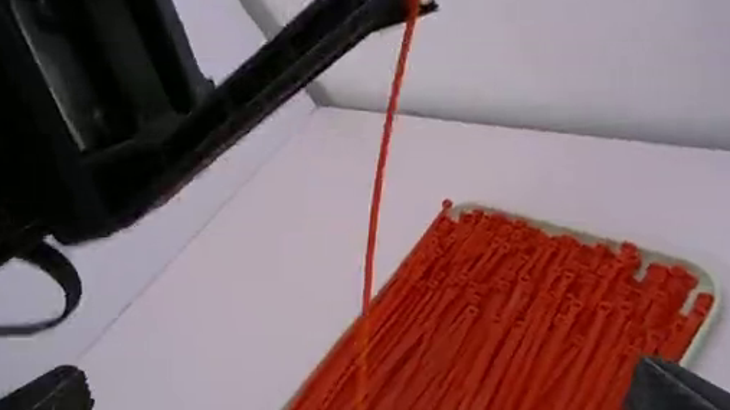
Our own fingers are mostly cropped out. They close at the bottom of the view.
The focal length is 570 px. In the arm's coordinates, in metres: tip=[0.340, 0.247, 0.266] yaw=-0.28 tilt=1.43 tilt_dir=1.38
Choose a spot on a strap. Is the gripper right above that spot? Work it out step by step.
Strap: pixel (45, 258)
Spot straight below the gripper: below the picture
Gap right in the picture ~ -0.058 m
Gap up in the picture ~ 0.032 m
Picture right, in the arm's axes = (cos(yaw), sin(yaw)) = (cos(-0.28), sin(-0.28)) = (0.961, -0.276)
Picture up, in the arm's axes = (-sin(yaw), cos(yaw)) = (0.276, 0.961)
Move = gap right * picture right + gap up * picture up = -0.058 * (0.961, -0.276) + 0.032 * (0.276, 0.961) = (-0.047, 0.047) m
New position = tip + move = (0.340, 0.247) + (-0.047, 0.047) = (0.293, 0.294) m
Distance to move = sqrt((-0.047)**2 + 0.047**2) = 0.066 m
Lined up (within 0.02 m)? 0.066 >= 0.02, so no
